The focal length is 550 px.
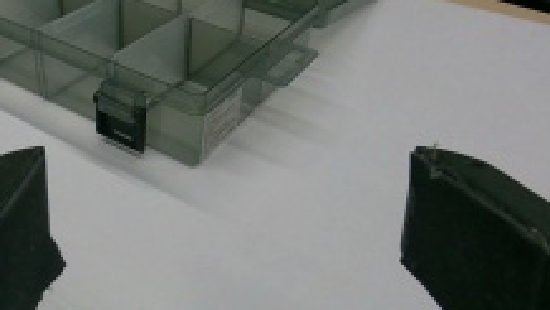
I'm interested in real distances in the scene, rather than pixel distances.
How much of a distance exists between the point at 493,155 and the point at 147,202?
180 millimetres

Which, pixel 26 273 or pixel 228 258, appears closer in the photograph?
pixel 26 273

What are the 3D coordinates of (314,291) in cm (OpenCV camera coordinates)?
(1.4, 5.1, 21.3)

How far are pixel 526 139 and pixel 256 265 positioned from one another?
17.9 centimetres

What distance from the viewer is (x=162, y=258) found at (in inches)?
8.33

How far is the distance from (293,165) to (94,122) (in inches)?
4.03

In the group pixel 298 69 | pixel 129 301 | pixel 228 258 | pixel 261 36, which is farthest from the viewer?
pixel 261 36

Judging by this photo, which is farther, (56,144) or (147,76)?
(56,144)

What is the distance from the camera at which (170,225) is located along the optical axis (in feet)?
0.739

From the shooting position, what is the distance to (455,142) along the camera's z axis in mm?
305

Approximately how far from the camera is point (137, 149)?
0.822ft

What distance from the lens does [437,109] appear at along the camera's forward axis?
32.8cm

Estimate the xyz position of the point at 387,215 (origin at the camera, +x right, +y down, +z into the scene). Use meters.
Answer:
(0.048, 0.027, 0.253)

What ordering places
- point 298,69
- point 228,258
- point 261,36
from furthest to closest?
point 261,36
point 298,69
point 228,258

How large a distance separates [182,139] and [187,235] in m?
0.047

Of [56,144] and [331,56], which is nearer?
[56,144]

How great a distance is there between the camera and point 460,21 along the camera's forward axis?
0.431 m

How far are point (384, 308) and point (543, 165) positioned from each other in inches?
5.45

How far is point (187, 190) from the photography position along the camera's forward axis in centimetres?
24.3

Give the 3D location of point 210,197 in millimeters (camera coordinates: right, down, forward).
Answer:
(-29, 19, 242)

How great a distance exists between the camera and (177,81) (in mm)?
302

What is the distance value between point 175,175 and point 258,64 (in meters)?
0.066

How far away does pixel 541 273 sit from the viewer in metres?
0.068
